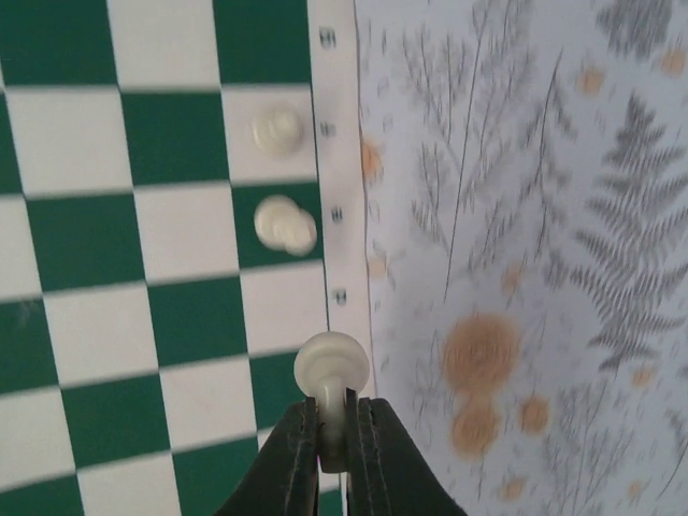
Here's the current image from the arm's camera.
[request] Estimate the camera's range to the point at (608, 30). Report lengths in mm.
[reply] 240 mm
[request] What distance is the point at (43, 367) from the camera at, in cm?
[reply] 17.3 cm
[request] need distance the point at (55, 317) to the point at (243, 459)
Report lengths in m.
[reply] 0.100 m
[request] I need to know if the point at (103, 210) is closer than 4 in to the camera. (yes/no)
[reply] no
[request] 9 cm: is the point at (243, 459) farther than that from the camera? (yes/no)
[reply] yes
